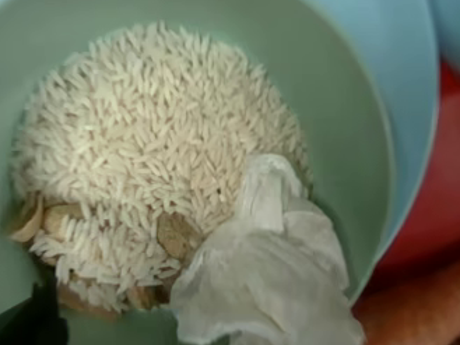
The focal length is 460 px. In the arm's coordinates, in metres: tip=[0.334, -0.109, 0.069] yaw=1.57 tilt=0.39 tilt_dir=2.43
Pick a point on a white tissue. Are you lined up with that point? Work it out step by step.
White tissue: at (257, 289)
Spot straight below the gripper: (242, 275)
Gap right in the picture ≈ 0.003 m
Gap up in the picture ≈ -0.002 m
Picture right, in the arm's axes = (cos(yaw), sin(yaw)) = (cos(1.57), sin(1.57)) = (0.001, 1.000)
Picture up, in the arm's axes = (-sin(yaw), cos(yaw)) = (-1.000, 0.001)
Move = gap right * picture right + gap up * picture up = 0.003 * (0.001, 1.000) + (-0.002) * (-1.000, 0.001) = (0.002, 0.003) m
Goal = tip + move = (0.334, -0.109) + (0.002, 0.003) = (0.336, -0.106) m
Length of the move = sqrt(0.002^2 + 0.003^2) = 0.004 m
Lined up (within 0.02 m)? 0.004 < 0.02, so yes
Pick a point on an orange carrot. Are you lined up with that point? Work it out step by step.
Orange carrot: at (415, 316)
Spot straight below the gripper: (242, 275)
Gap right in the picture ≈ 0.073 m
Gap up in the picture ≈ -0.037 m
Picture right, in the arm's axes = (cos(yaw), sin(yaw)) = (cos(1.57), sin(1.57)) = (0.001, 1.000)
Picture up, in the arm's axes = (-sin(yaw), cos(yaw)) = (-1.000, 0.001)
Move = gap right * picture right + gap up * picture up = 0.073 * (0.001, 1.000) + (-0.037) * (-1.000, 0.001) = (0.037, 0.073) m
Goal = tip + move = (0.334, -0.109) + (0.037, 0.073) = (0.371, -0.036) m
Length of the move = sqrt(0.037^2 + 0.073^2) = 0.082 m
Lined up (within 0.02 m)? 0.082 >= 0.02, so no
